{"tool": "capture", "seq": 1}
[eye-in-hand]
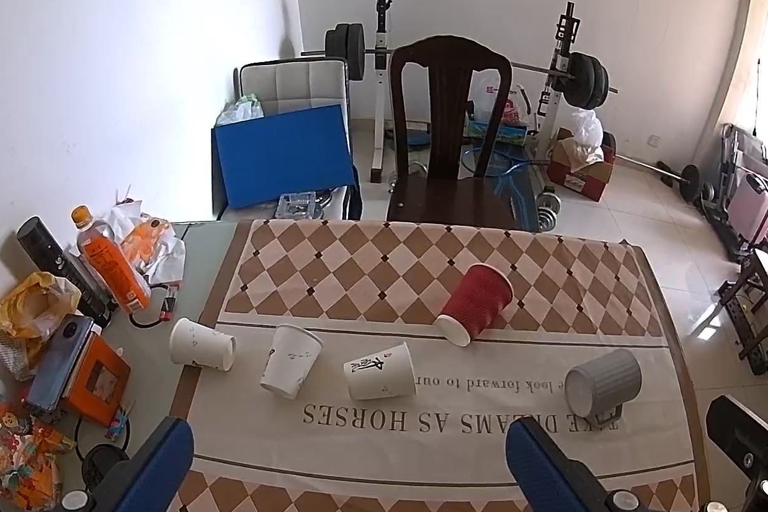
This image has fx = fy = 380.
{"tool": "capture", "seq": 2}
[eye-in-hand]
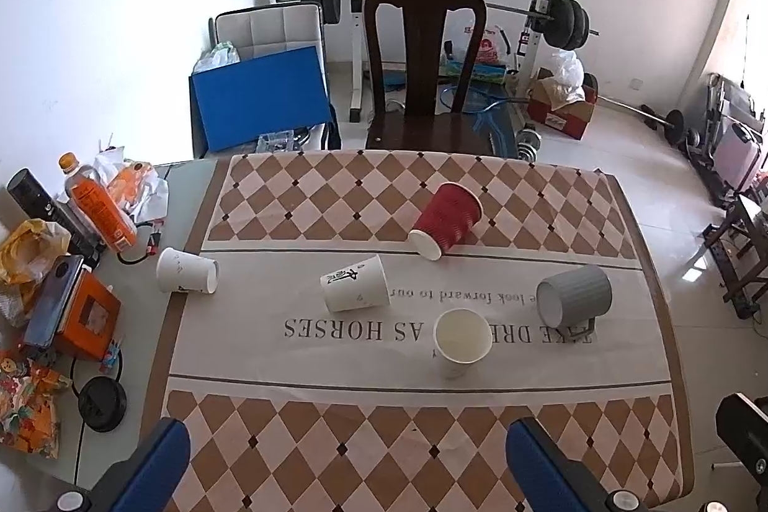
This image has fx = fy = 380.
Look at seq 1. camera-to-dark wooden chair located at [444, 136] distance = 124.8 centimeters
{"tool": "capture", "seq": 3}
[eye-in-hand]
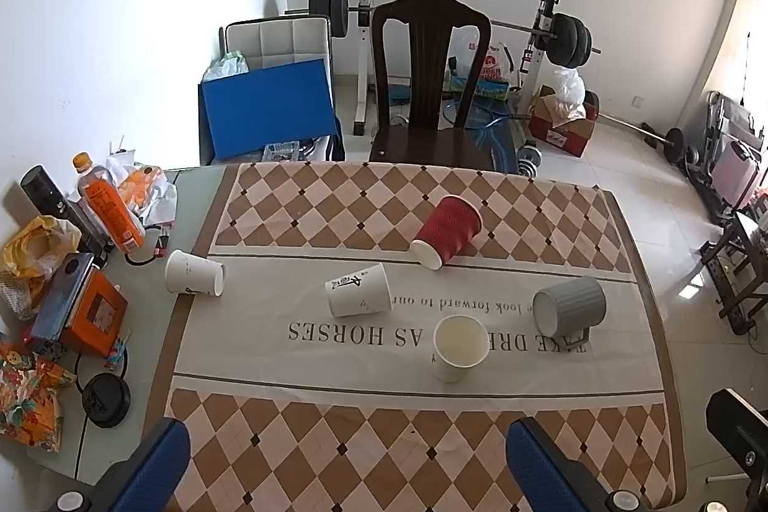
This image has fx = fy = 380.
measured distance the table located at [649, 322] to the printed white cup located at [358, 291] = 57.4 centimeters
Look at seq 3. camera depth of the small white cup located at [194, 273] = 57.9 centimeters
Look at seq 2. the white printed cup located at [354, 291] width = 6.3 centimeters
